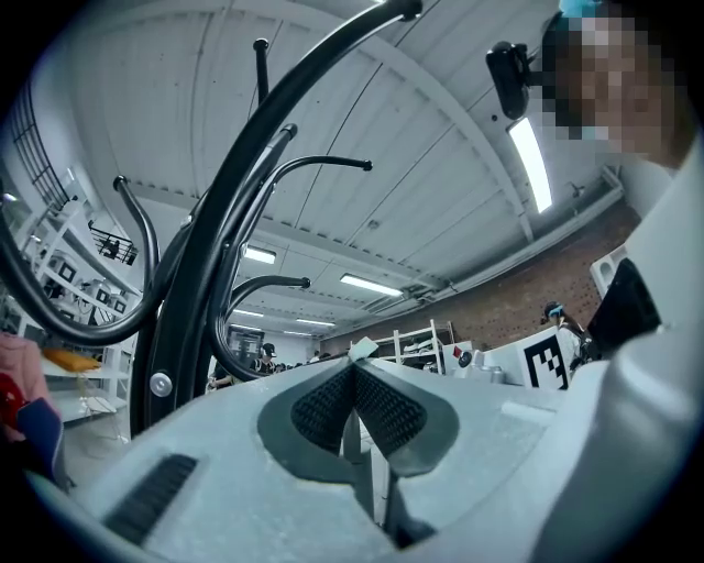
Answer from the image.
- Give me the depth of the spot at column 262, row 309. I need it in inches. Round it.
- About 162 inches
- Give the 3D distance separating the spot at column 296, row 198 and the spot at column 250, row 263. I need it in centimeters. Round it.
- About 171 centimeters
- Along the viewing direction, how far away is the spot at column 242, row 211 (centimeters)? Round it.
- About 12 centimeters
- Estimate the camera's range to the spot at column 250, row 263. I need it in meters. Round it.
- About 2.70 meters
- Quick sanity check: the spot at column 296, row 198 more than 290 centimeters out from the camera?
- No
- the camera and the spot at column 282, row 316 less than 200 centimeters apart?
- No
